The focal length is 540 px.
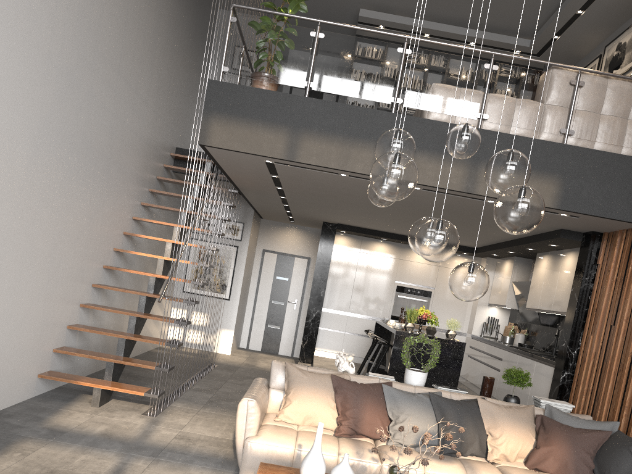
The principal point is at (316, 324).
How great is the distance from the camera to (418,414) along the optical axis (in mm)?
4451

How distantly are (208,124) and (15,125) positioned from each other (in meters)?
1.62

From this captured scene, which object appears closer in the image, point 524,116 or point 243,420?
point 243,420

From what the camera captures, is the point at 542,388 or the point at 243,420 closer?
the point at 243,420

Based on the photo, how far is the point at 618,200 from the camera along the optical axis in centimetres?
510

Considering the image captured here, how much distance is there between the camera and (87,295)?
6.04 meters

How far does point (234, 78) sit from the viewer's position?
5.70 m

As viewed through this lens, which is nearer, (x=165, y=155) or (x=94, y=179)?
(x=94, y=179)

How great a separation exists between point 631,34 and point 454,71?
3.69 m

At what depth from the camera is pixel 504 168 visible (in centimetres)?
282

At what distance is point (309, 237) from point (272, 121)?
5843 mm

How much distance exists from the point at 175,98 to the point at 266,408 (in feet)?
17.9

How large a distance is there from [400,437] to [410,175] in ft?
7.97

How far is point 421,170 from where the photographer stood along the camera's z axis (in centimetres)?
508

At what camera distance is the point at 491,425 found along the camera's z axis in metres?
4.52

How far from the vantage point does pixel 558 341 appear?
7596mm

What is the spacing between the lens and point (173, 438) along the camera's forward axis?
474cm

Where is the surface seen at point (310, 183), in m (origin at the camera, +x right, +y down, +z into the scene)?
(-0.07, -1.59, 6.08)

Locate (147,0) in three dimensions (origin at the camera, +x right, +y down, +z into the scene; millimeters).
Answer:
(-1953, -3769, 6272)

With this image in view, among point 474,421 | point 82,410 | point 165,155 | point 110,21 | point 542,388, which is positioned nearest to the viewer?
point 474,421

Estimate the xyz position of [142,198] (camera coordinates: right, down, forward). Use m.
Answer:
(-2.33, -1.70, 7.25)

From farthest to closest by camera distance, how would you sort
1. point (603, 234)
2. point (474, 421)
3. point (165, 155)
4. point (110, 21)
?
point (165, 155), point (603, 234), point (110, 21), point (474, 421)

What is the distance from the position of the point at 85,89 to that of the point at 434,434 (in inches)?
179
